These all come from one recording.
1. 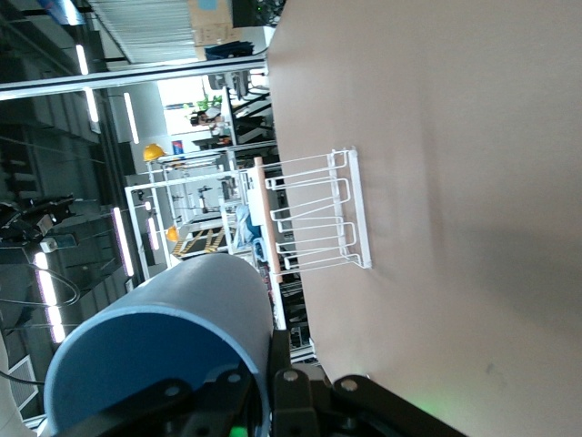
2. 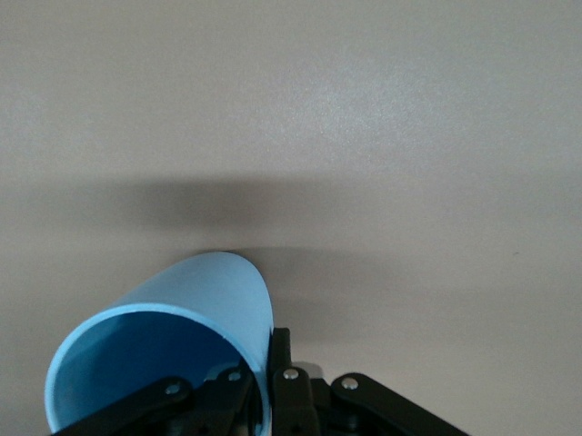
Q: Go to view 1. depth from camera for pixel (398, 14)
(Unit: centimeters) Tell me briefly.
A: It's 44.8 cm away.
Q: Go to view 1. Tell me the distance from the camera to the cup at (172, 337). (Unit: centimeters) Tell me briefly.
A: It's roughly 18.8 cm from the lens.
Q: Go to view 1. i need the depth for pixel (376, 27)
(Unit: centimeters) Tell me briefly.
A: 50.7 cm.
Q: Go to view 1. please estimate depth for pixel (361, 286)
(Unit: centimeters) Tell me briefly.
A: Maybe 78.2 cm.
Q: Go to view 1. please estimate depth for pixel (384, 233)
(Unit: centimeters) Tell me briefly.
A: It's about 61.7 cm away.
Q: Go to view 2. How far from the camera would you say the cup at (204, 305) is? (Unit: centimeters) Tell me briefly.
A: Its depth is about 12.3 cm.
